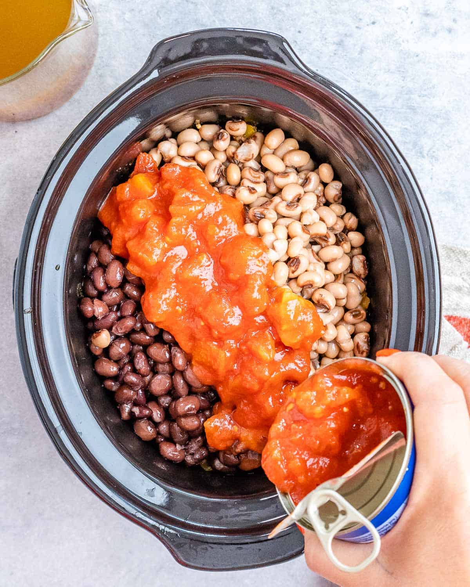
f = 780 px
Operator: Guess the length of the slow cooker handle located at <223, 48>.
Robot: 8.9 centimeters
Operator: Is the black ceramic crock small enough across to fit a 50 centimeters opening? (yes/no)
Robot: Yes
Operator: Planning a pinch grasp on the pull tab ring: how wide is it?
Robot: 2.2 centimeters
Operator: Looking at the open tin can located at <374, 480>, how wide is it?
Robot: 7.6 centimeters
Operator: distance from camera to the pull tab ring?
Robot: 34.8 centimeters
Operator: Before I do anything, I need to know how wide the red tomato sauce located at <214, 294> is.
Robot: 8.2 centimeters
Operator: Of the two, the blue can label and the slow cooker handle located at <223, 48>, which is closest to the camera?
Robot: The blue can label
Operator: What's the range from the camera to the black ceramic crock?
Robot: 48.4 centimeters
